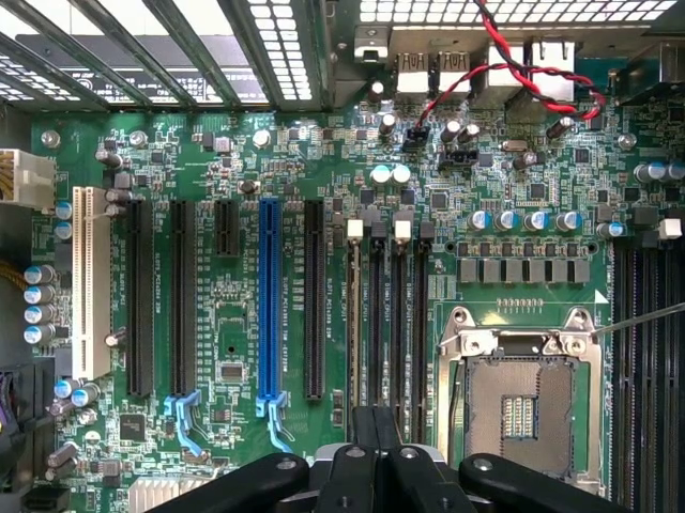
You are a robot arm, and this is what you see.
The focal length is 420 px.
Euclidean the surface at (473, 175)–the surface at (218, 215) = 120 millimeters
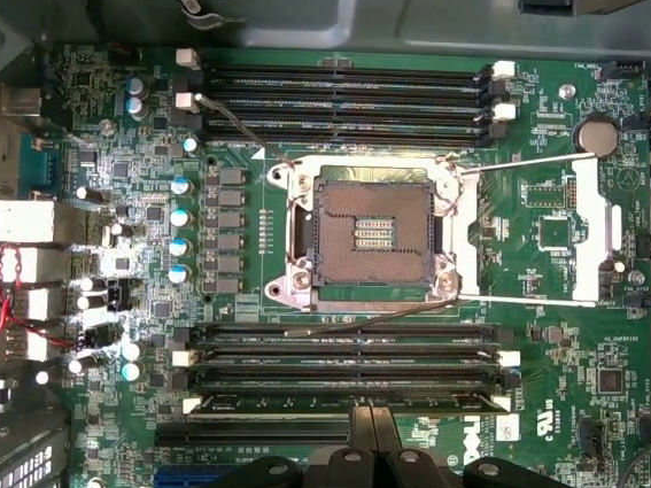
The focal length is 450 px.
Euclidean the surface at (72, 271)–the surface at (43, 157) = 55 millimeters
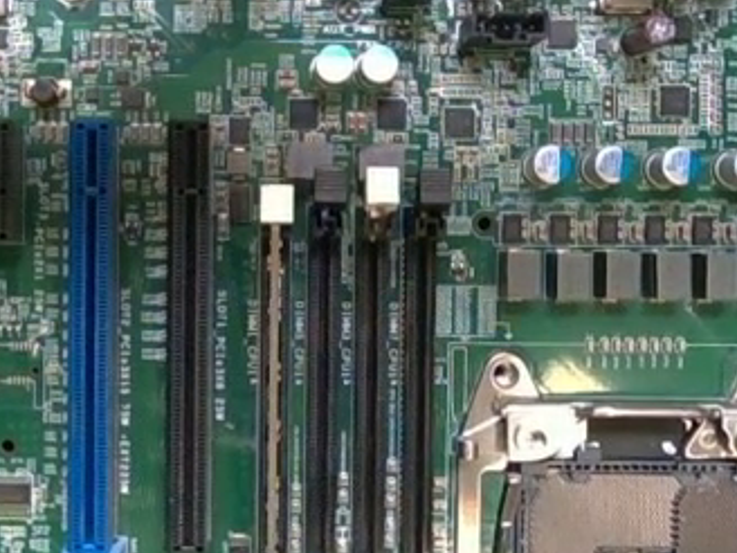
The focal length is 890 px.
Euclidean the surface at (324, 237)–the surface at (39, 392) = 71 millimeters
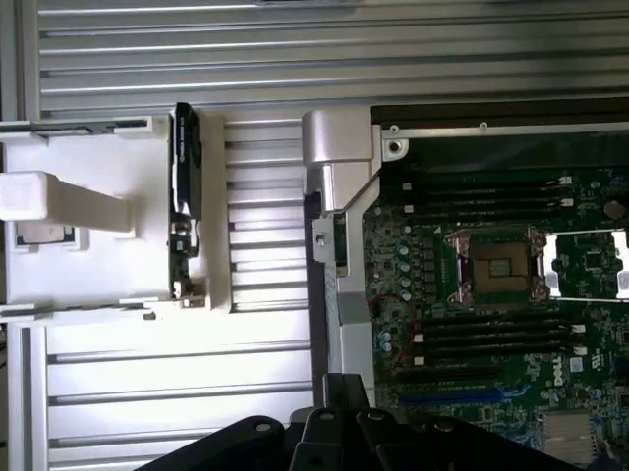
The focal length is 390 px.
Euclidean the surface at (201, 105)–the surface at (362, 50) = 171 millimeters
